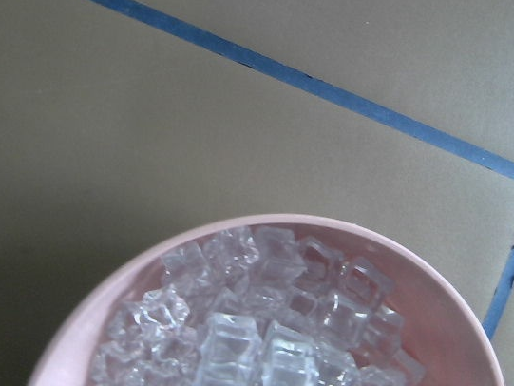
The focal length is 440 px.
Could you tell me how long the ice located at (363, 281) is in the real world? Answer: 28 mm
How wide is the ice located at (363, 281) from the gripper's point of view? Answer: 20 mm
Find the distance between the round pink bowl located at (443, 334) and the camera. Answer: 209 mm
